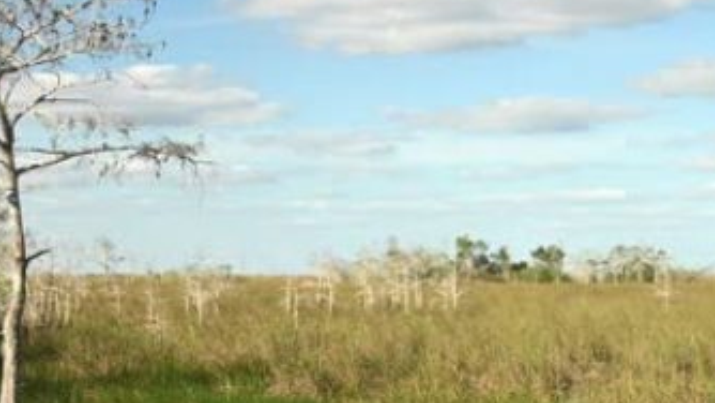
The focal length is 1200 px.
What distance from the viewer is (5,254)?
92.6 ft

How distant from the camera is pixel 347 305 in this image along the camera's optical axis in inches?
2236

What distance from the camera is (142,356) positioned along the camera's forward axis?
78.1 ft

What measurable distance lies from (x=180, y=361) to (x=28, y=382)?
379 centimetres

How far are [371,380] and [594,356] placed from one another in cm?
535

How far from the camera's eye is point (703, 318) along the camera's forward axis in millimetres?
31158

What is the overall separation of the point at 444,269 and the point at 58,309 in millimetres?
35929

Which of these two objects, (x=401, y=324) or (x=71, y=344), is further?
(x=401, y=324)

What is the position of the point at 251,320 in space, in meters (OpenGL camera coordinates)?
(-2.81, -3.15, -31.61)

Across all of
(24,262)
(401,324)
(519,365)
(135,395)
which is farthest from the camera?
(401,324)

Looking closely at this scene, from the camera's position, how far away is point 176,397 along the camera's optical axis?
727 inches

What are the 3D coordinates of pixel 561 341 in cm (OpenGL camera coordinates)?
(421, -291, -2520)

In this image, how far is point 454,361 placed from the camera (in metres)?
22.4

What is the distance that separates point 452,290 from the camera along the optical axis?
164 feet

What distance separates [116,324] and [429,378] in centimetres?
1319

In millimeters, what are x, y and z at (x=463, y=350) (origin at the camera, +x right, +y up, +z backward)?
(2081, -2948, -23913)

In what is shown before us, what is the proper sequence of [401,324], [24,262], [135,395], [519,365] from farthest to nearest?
[401,324] > [519,365] > [135,395] > [24,262]

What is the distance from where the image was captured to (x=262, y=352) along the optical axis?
23647 millimetres

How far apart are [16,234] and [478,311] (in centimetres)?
2912

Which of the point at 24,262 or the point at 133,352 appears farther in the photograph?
the point at 133,352

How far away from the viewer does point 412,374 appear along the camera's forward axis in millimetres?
21965

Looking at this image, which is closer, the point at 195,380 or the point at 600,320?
the point at 195,380

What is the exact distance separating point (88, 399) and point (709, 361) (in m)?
11.3
